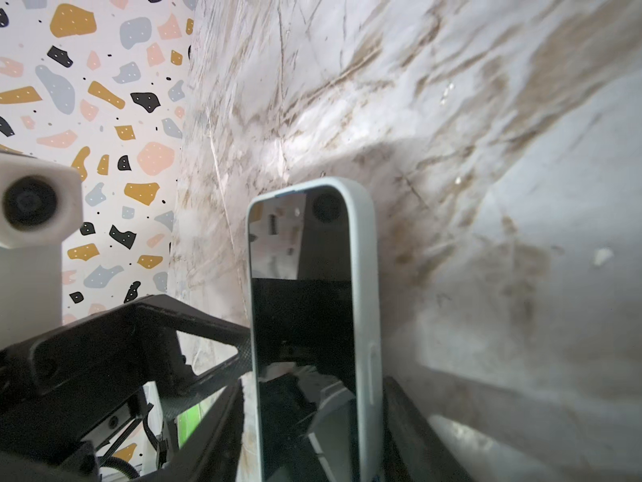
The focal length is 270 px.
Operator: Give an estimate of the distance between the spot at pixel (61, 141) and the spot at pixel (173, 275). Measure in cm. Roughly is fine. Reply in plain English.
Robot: The spot at pixel (61, 141) and the spot at pixel (173, 275) sit about 27 centimetres from each other.
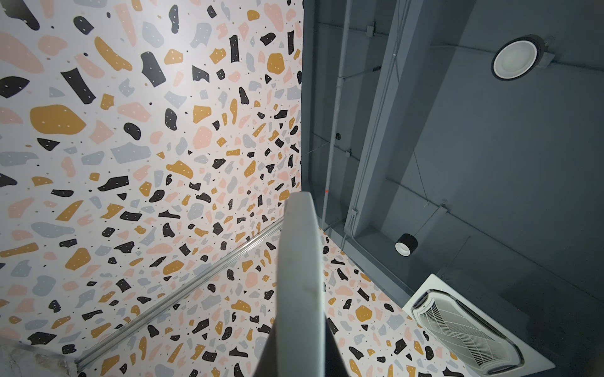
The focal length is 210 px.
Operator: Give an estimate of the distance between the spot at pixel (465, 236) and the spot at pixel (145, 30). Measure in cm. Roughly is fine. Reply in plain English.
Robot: The spot at pixel (465, 236) and the spot at pixel (145, 30) sit about 320 centimetres from each other.
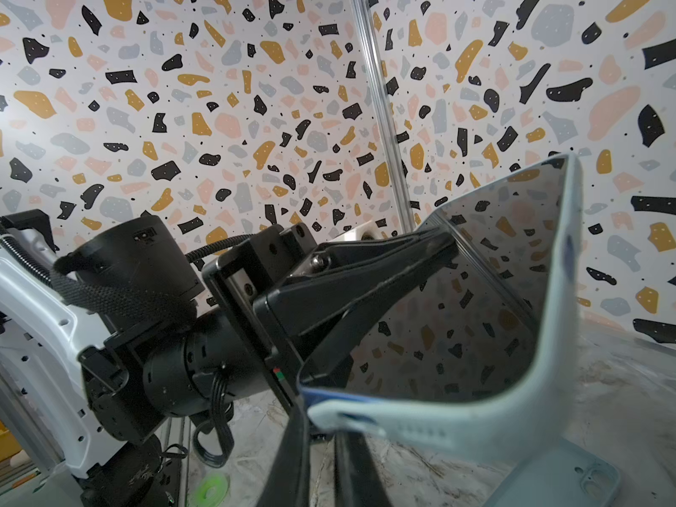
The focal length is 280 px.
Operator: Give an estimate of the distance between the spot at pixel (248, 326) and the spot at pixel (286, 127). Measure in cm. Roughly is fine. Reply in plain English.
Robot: The spot at pixel (248, 326) and the spot at pixel (286, 127) sit about 69 centimetres from each other.
